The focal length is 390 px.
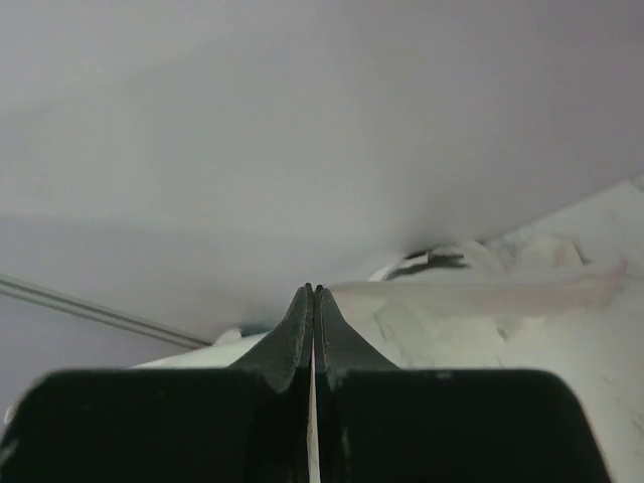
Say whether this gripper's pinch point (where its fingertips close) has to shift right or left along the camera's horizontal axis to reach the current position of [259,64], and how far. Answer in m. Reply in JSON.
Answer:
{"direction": "left", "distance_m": 0.056}

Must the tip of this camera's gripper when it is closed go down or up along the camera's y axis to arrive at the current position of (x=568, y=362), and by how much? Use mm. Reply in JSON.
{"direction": "down", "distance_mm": 111}

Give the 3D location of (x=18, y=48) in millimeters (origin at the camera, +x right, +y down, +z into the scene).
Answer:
(-290, -186, 374)

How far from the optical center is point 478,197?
0.50 metres

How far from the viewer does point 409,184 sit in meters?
0.49

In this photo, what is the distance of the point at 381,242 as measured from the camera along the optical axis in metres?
0.60

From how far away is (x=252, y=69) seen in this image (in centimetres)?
37.5

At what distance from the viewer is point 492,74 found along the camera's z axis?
36.2 centimetres

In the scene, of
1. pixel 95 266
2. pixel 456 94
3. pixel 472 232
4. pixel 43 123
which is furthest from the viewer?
pixel 95 266

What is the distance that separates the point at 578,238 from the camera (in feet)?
1.55

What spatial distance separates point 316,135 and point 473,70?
16.9cm

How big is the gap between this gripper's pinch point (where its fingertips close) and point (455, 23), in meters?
0.29

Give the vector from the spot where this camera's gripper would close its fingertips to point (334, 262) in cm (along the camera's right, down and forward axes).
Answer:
(2.6, 1.2, 51.0)

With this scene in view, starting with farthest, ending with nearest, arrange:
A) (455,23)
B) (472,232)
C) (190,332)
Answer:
(190,332), (472,232), (455,23)

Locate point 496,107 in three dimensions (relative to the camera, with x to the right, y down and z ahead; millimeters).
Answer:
(176, -135, 390)

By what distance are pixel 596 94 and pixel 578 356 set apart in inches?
10.66

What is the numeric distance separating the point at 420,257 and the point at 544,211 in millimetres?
183

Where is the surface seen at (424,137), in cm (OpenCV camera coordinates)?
(11.3, -11.4, 42.8)

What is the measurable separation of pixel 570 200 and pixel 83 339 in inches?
37.32

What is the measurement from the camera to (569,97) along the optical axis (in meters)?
0.38

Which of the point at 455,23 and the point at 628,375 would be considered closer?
the point at 455,23

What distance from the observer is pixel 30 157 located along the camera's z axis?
49.6 cm

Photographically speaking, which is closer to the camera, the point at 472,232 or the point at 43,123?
the point at 43,123

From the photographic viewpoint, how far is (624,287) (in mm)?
415

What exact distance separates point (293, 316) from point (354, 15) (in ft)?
0.99

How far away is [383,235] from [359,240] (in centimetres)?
3.8

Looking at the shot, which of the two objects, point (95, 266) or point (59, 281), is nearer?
point (95, 266)
